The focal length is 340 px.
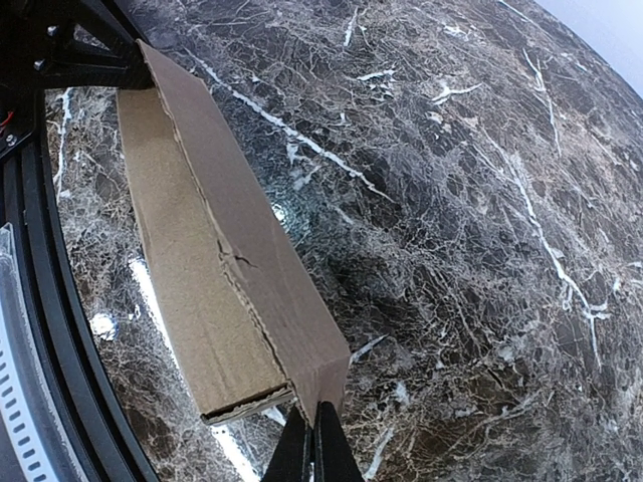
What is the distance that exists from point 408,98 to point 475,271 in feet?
0.538

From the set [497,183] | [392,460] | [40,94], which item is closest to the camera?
[392,460]

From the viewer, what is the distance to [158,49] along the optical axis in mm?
324

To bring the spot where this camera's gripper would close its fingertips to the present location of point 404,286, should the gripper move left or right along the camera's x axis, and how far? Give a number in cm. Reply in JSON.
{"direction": "right", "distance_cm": 6.1}

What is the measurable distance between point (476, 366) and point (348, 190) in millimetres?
154

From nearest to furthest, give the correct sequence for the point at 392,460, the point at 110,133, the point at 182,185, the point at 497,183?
the point at 182,185, the point at 392,460, the point at 497,183, the point at 110,133

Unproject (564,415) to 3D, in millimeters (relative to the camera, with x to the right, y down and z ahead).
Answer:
(185, 127, 184)

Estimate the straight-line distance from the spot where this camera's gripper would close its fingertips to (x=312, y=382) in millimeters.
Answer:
11

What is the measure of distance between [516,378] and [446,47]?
329mm

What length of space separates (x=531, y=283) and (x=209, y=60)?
0.358 metres

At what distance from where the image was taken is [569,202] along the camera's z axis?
0.246m

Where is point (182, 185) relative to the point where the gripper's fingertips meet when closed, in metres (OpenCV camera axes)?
(-0.057, -0.077, 0.047)

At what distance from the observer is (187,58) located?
0.314 m

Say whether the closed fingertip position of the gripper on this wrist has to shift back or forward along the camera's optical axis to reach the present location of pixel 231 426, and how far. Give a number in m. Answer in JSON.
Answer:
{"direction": "forward", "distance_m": 0.098}

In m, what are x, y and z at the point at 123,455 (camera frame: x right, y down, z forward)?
(-0.130, 0.147, 0.181)

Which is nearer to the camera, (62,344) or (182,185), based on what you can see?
(182,185)

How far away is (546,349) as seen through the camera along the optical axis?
203 mm

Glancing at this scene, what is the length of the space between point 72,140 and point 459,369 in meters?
0.394

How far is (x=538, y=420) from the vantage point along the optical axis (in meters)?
0.185

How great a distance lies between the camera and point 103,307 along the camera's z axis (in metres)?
0.219

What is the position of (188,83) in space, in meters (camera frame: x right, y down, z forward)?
(-0.068, -0.088, 0.169)

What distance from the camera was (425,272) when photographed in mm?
227

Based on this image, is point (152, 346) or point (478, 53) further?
point (478, 53)

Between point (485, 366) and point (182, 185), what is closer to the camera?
point (182, 185)

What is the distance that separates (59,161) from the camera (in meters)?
0.270

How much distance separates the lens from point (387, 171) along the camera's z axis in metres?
0.256
